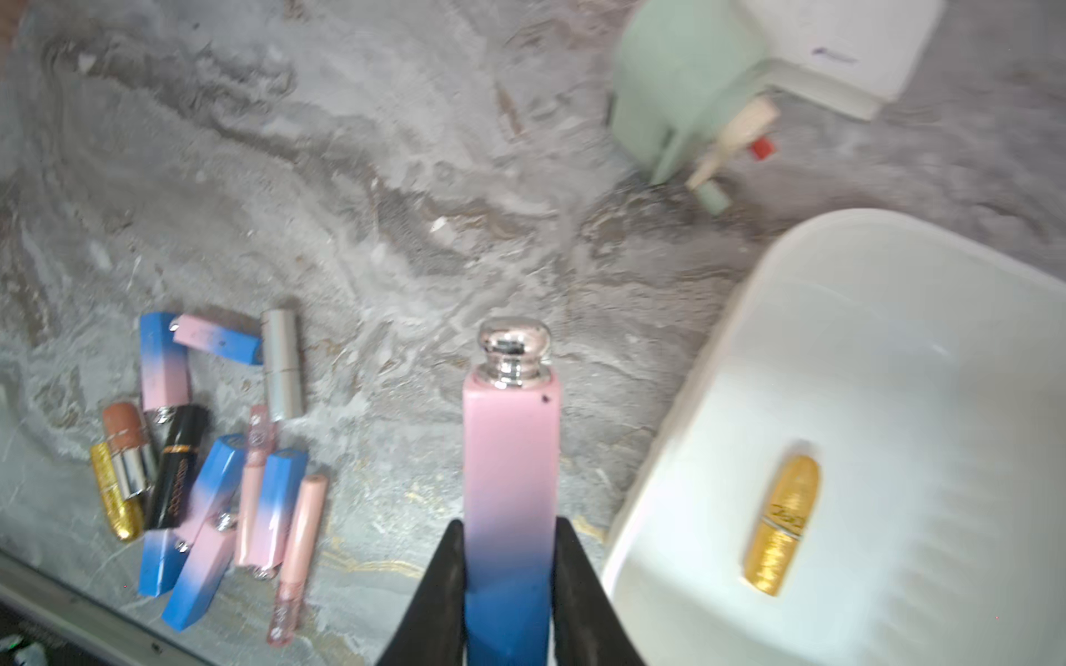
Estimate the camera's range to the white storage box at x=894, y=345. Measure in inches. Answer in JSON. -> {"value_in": 8.9}
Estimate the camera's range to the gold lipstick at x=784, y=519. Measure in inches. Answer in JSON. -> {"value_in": 8.4}
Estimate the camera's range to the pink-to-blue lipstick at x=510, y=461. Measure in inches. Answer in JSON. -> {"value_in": 2.9}
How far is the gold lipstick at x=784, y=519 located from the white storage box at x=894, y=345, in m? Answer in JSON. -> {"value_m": 0.120}
